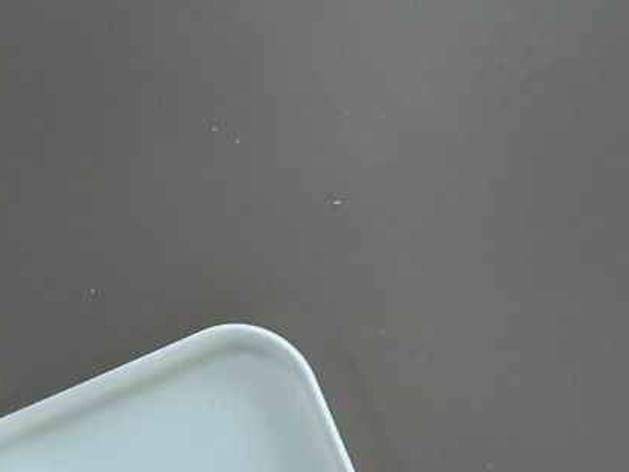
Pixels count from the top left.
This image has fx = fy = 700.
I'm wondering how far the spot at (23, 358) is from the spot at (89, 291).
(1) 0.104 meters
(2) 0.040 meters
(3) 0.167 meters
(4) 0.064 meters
(2) 0.040 meters
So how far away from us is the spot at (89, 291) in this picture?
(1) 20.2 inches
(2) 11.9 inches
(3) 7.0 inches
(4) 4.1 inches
(2) 11.9 inches
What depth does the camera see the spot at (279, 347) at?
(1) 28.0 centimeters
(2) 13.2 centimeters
(1) 28.0 centimeters
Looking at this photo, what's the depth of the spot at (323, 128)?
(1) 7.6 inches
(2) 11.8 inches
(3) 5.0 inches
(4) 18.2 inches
(2) 11.8 inches
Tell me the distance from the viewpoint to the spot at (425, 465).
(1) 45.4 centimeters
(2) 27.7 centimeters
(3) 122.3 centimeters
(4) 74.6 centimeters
(2) 27.7 centimeters
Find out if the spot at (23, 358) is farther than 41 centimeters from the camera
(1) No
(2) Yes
(1) No
